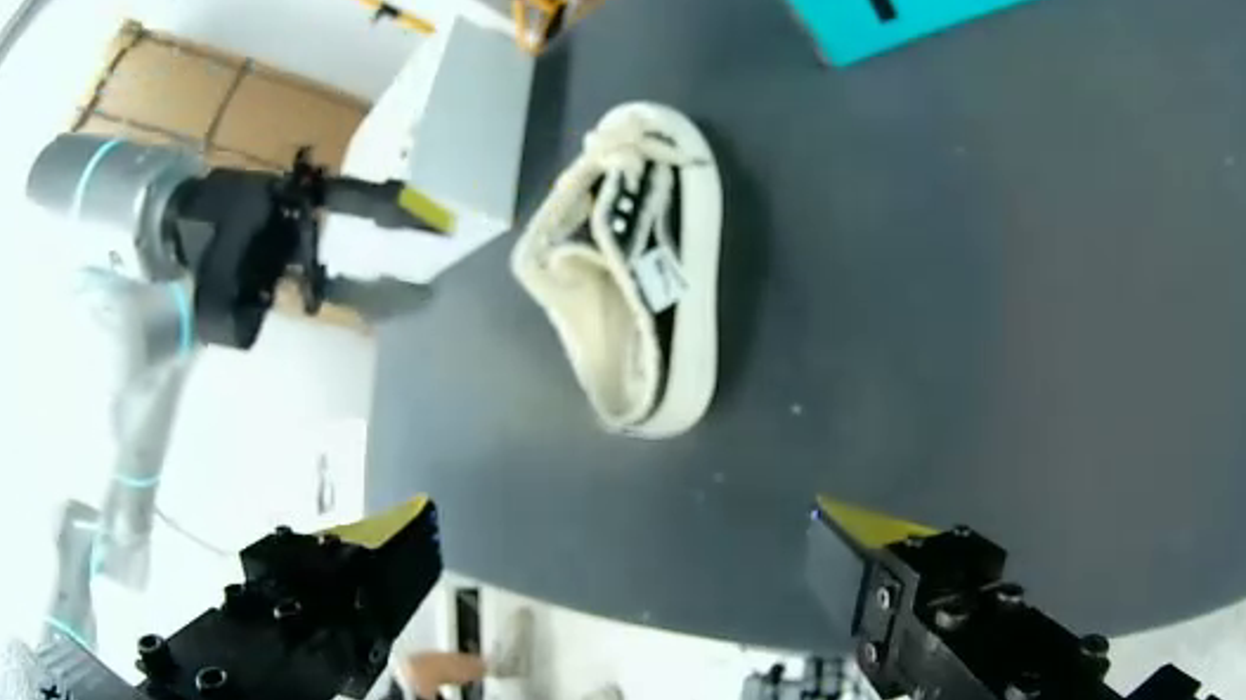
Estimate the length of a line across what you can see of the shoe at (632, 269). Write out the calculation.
Real span ≈ 14.0 cm
Edges: (511, 264), (719, 273)
Span in pixels = sqrt((719 - 511)^2 + (273 - 264)^2) = 208 px
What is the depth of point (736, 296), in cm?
32.7
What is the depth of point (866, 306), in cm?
26.3
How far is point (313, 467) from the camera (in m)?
1.311
